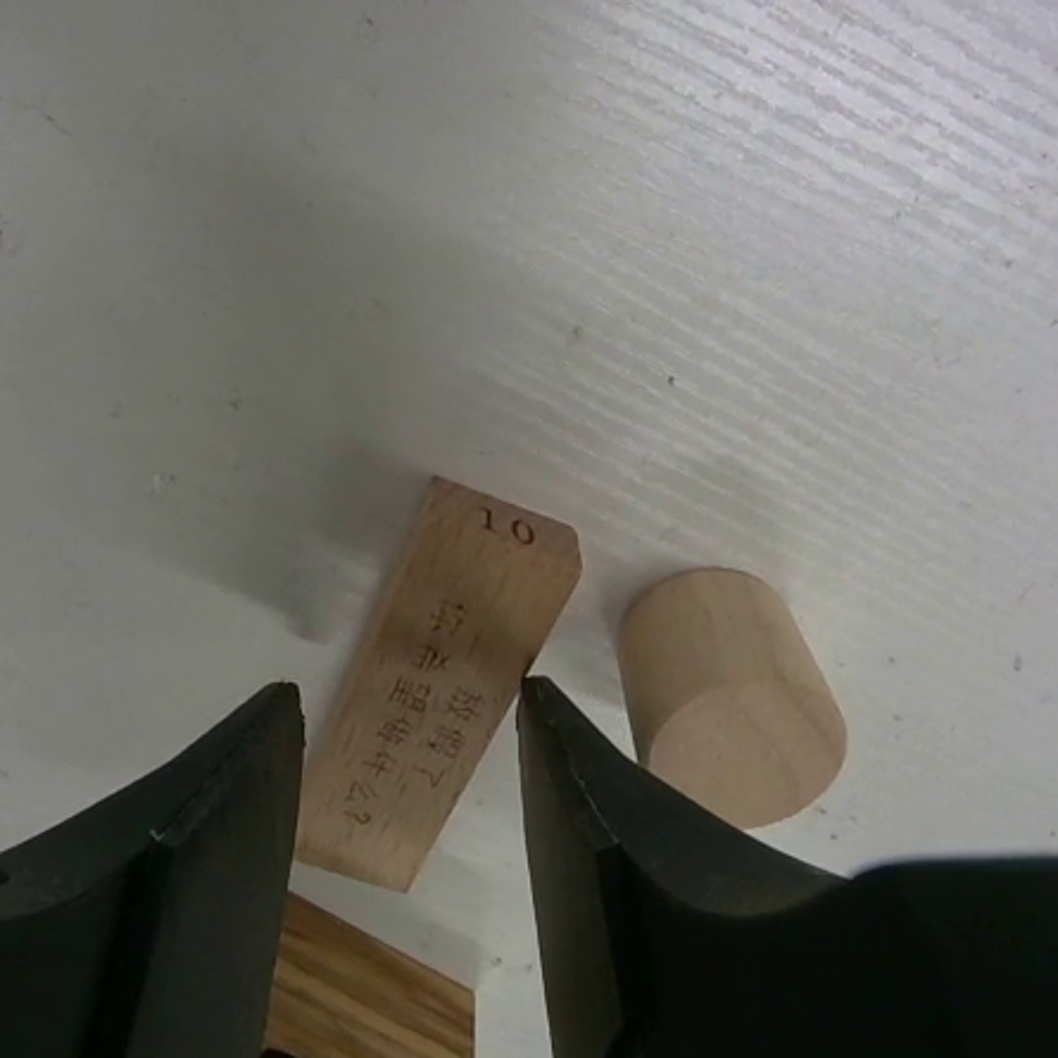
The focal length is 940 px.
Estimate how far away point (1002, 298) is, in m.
0.13
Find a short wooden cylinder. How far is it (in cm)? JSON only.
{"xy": [735, 700], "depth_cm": 12.9}
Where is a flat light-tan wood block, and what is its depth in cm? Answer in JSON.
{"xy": [462, 619], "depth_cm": 14.6}
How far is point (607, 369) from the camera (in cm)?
13.6
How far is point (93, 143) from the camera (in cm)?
12.3
